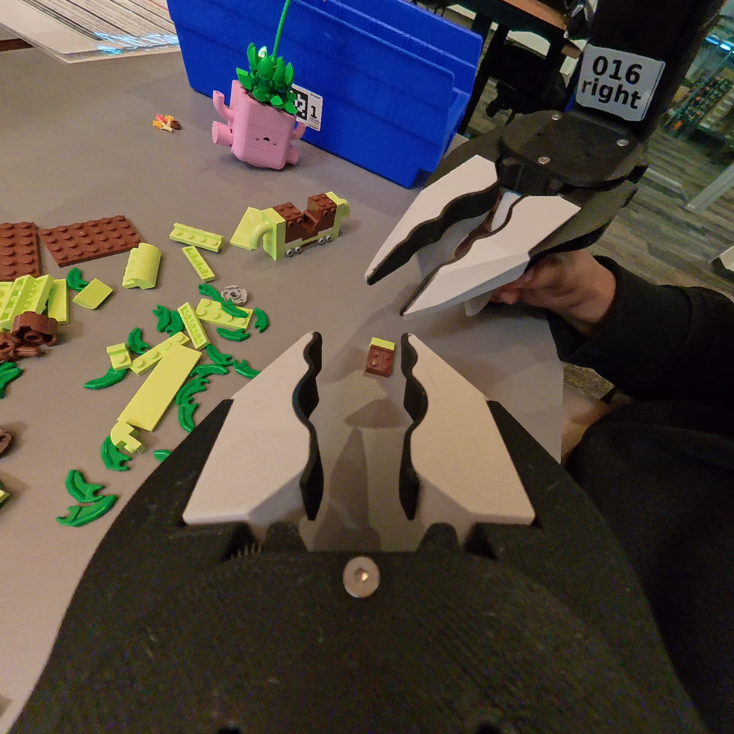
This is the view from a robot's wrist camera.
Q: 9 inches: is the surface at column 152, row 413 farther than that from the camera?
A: No.
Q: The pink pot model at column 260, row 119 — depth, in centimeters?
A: Approximately 25.5 centimeters.
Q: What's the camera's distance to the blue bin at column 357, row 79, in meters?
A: Approximately 0.278 meters.
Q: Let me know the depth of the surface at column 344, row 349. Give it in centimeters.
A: Approximately 20.9 centimeters.
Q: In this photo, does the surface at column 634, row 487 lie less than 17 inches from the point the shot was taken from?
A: Yes.
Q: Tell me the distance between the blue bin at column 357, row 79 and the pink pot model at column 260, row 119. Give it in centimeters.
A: Approximately 9.9 centimeters.
